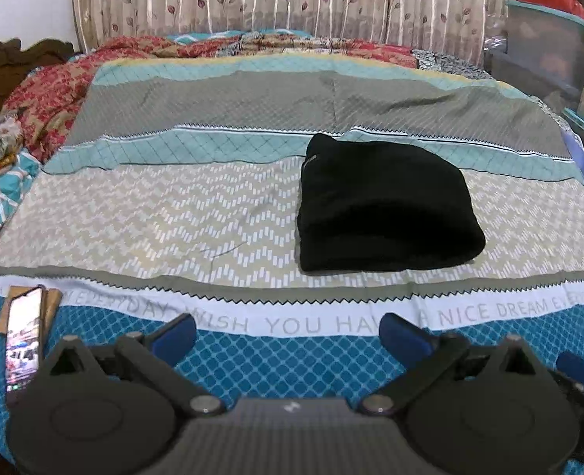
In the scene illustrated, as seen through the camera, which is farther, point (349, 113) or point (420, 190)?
point (349, 113)

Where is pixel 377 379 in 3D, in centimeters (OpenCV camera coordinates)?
(7.3, 11.9, 21.9)

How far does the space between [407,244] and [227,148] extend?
36.0cm

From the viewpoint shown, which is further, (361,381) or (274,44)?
(274,44)

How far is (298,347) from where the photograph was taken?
0.807 ft

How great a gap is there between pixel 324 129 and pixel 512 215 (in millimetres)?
367

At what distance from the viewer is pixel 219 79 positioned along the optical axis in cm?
60.3

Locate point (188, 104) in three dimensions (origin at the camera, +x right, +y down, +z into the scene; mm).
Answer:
(-221, -286, 551)

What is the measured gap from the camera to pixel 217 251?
0.323 metres

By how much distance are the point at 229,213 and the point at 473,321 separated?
0.317 metres

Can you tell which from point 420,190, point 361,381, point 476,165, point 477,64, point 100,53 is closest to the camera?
point 361,381

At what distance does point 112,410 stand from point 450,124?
25.78 inches

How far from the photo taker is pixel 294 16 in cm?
94.1

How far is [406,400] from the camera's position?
0.197 feet

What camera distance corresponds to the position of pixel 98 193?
426mm

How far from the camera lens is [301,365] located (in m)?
0.232

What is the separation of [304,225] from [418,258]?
0.431ft

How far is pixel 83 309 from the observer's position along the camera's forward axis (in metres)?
0.251

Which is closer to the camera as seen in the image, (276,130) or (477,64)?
(276,130)

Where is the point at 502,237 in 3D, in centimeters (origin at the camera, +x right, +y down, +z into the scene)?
(29.7, -0.3, 33.4)

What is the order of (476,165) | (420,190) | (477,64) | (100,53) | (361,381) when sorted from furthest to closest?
(477,64)
(100,53)
(476,165)
(420,190)
(361,381)

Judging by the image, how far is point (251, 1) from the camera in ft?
2.859

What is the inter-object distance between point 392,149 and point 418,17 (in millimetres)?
1060
